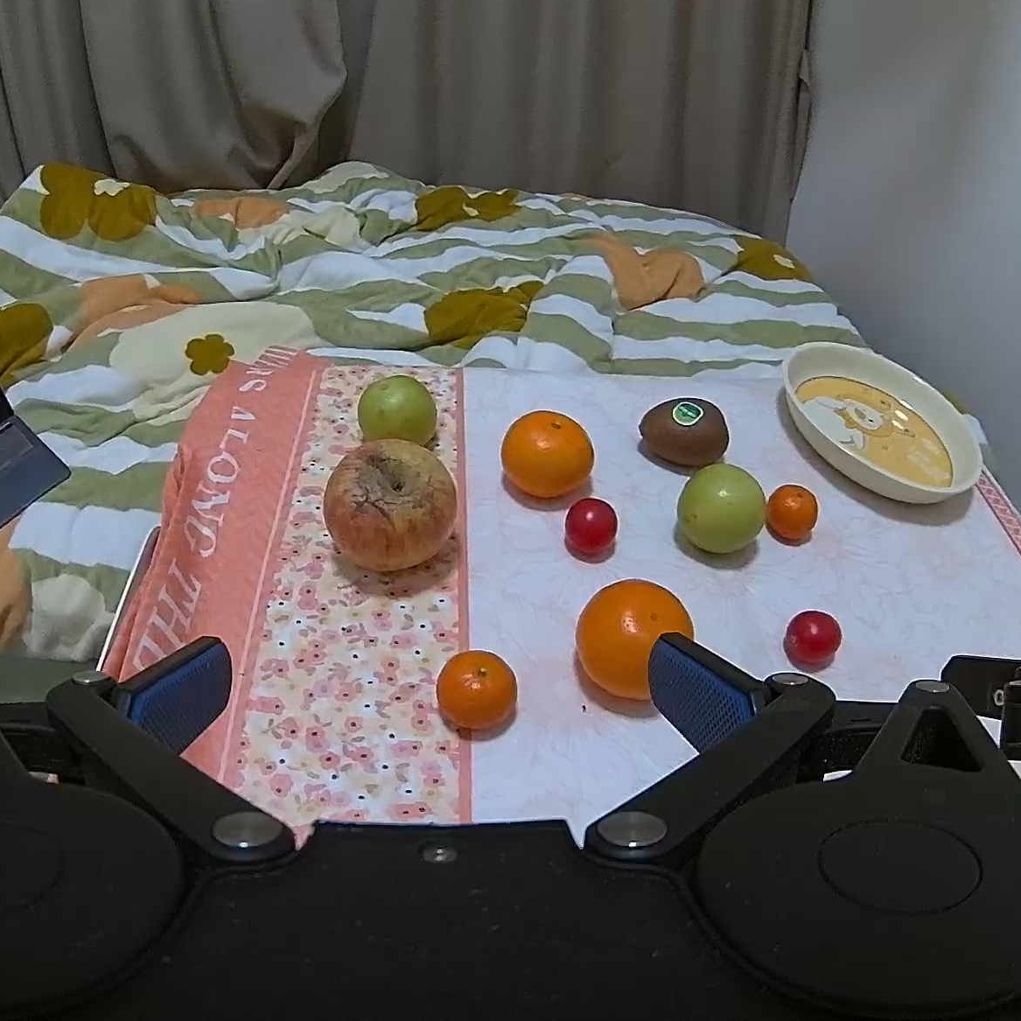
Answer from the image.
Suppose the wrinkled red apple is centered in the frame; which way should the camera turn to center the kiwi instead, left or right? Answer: right
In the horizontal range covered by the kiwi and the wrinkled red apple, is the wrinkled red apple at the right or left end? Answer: left
